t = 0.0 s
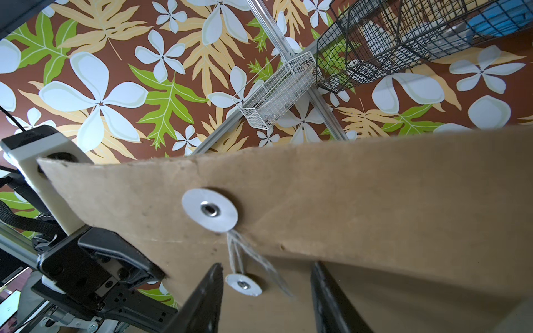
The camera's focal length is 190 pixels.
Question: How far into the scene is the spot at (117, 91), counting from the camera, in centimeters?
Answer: 58.0 cm.

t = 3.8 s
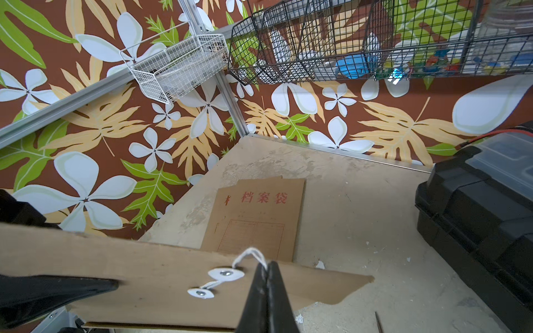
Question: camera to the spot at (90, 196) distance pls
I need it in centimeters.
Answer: 56.4 cm.

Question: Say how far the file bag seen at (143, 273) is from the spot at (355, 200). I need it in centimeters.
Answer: 47.3 cm.

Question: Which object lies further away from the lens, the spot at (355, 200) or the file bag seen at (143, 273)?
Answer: The spot at (355, 200).

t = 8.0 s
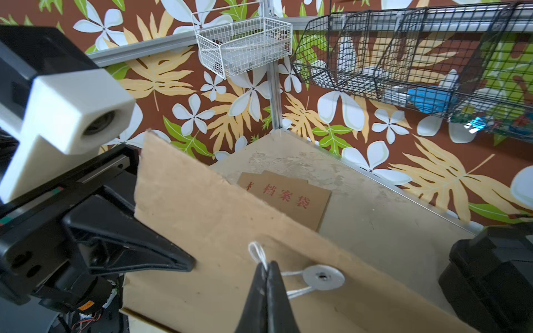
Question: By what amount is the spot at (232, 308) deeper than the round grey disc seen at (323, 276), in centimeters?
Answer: 5.1 cm.

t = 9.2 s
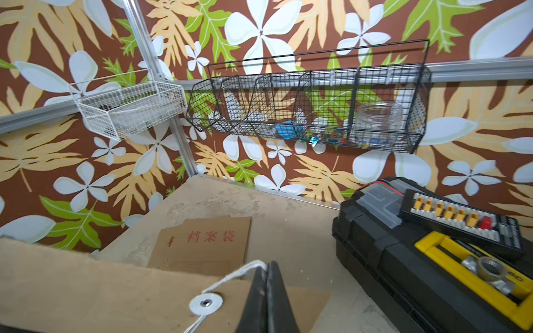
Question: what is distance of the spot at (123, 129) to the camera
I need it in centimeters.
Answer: 52.3 cm.

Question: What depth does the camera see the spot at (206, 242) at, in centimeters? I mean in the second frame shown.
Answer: 53.5 cm.

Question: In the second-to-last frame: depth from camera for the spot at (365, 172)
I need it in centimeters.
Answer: 62.8 cm.

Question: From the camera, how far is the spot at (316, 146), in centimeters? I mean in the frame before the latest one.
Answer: 76.7 cm.

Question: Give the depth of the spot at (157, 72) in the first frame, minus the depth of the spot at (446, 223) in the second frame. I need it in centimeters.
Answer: 32.3 cm.

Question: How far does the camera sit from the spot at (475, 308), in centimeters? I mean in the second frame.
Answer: 28.8 cm.

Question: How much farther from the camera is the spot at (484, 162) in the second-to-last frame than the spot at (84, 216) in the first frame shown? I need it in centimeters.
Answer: 28.1 cm.

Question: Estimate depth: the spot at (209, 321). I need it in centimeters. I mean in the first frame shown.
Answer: 7.6 cm.

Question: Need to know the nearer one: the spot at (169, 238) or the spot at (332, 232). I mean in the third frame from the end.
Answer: The spot at (332, 232).

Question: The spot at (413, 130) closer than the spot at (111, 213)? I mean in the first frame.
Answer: No.

